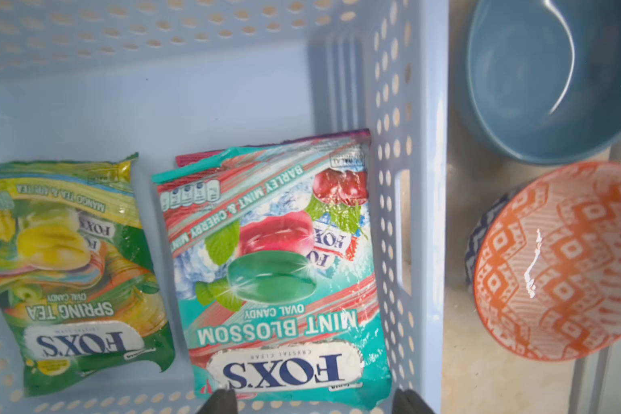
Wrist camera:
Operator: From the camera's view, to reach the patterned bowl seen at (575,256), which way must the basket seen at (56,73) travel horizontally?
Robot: right
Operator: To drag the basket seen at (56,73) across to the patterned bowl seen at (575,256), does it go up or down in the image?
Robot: down
